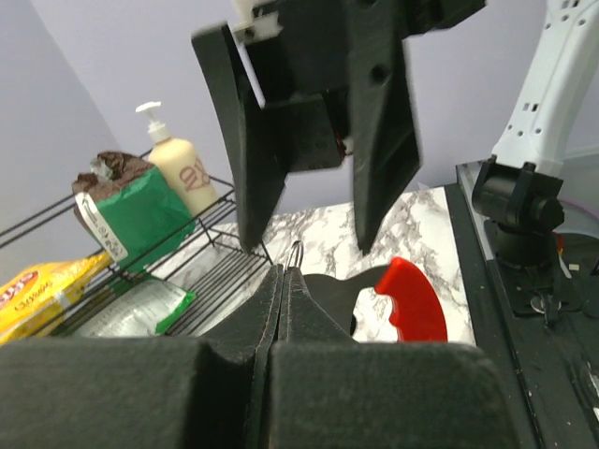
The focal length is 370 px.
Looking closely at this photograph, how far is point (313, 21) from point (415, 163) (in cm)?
9.3

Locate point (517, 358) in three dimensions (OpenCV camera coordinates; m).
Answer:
(0.233, 0.141, 0.393)

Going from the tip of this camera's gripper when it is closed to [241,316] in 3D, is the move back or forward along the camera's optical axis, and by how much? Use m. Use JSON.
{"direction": "back", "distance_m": 0.056}

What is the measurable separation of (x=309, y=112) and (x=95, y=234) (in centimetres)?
37.2

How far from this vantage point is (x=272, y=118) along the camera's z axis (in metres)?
0.224

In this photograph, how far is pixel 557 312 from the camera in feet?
1.347

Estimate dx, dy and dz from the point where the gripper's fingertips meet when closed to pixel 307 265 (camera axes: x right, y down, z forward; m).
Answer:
(0.016, 0.045, 0.502)

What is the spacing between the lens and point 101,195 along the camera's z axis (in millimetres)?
467

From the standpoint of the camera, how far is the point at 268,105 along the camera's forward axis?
22.2 centimetres

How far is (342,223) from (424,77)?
309 millimetres

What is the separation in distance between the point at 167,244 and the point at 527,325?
47.8 cm

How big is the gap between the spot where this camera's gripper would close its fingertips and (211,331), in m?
0.066

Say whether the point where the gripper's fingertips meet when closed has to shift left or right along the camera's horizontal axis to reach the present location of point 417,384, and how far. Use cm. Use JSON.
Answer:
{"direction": "right", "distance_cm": 1.6}

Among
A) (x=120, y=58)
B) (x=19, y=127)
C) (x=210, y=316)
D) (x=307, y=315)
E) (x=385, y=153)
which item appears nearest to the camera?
(x=307, y=315)

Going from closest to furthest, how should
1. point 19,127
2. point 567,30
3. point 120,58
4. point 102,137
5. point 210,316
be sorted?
point 567,30
point 210,316
point 19,127
point 120,58
point 102,137

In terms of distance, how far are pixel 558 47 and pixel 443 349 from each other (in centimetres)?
47.2

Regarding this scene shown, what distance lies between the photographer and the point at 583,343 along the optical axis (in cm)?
37.8

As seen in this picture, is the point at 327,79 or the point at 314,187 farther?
the point at 314,187

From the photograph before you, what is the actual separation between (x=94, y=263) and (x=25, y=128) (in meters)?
0.389

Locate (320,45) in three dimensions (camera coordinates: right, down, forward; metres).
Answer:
(0.010, -0.095, 0.189)

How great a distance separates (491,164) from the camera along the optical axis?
0.436 metres

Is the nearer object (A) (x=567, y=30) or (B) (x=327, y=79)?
(B) (x=327, y=79)

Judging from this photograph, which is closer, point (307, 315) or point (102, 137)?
point (307, 315)

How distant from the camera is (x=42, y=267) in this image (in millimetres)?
544

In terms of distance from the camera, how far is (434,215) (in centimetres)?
65.3

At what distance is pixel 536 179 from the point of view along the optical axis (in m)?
0.397

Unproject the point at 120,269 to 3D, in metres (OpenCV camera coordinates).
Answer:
(-0.250, 0.056, 0.502)
